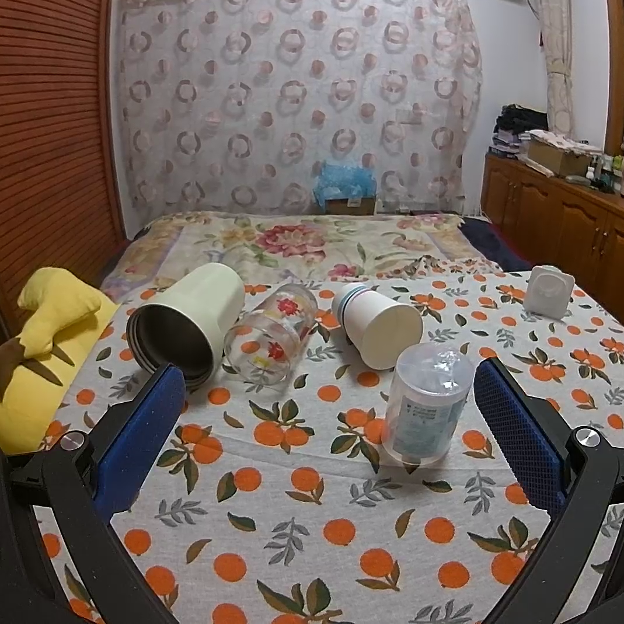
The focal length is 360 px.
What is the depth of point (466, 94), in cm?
206.4
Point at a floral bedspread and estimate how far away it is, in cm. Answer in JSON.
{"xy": [307, 241], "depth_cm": 135.0}
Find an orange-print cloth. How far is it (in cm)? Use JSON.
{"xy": [331, 507], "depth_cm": 20.7}
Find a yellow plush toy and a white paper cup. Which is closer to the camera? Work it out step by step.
Yellow plush toy: at (39, 362), depth ≈ 40.6 cm
White paper cup: at (379, 326), depth ≈ 32.2 cm
Depths: 32.2 < 40.6
Closer: white paper cup
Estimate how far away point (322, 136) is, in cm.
214.6
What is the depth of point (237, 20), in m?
1.76
